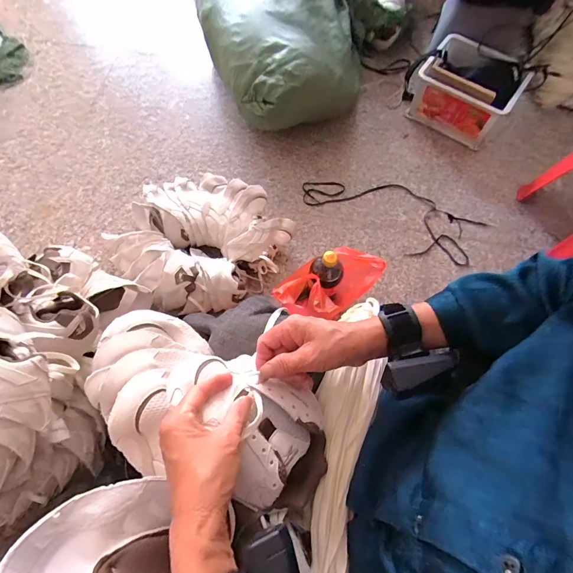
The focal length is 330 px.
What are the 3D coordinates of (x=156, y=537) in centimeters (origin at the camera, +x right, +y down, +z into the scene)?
(-11.6, 22.4, 29.3)

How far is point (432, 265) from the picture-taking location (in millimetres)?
948

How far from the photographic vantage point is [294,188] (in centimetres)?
103.3

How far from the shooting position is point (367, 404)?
15.20 inches

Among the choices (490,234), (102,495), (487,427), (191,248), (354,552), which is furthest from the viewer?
(490,234)

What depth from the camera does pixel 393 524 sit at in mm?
300

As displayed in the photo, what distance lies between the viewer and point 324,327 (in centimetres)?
34.0

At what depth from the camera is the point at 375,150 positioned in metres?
1.089

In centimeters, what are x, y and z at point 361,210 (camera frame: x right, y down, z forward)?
(23.0, -23.3, 100.8)

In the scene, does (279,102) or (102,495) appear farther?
(279,102)

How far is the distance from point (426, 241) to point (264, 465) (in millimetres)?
839

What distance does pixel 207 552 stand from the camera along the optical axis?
23.1 cm

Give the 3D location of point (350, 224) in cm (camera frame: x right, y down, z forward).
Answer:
(19.3, -18.8, 98.8)

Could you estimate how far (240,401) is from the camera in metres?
0.332

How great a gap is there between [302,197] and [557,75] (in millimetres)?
954

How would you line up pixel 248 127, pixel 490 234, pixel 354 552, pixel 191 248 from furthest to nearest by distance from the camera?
pixel 248 127, pixel 490 234, pixel 191 248, pixel 354 552

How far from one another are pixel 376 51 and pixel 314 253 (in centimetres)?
84.8

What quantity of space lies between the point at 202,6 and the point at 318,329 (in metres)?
1.203

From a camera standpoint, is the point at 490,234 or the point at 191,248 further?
the point at 490,234

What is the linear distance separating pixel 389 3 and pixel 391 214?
76.9 cm

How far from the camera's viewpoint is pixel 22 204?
1.014m

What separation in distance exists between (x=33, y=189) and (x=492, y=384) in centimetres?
130.2

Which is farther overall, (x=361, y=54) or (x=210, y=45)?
(x=361, y=54)
